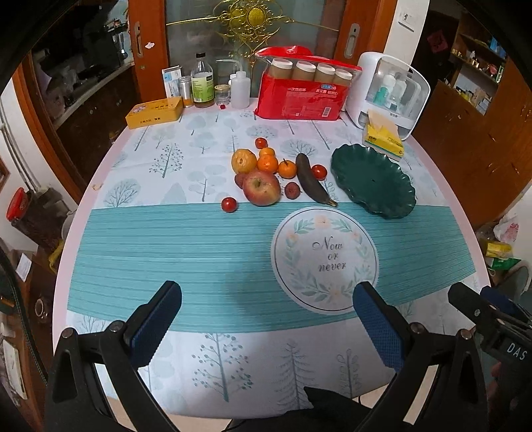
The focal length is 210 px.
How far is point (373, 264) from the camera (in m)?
0.34
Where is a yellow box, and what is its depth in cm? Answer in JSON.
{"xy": [167, 110], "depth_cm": 49.9}
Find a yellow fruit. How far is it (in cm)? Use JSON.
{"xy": [242, 161], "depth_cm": 38.8}
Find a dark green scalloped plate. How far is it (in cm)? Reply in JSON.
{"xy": [374, 182], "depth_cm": 44.8}
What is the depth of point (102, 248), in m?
0.30
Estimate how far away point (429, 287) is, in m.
0.31
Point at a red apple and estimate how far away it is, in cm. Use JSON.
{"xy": [261, 186], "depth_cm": 34.3}
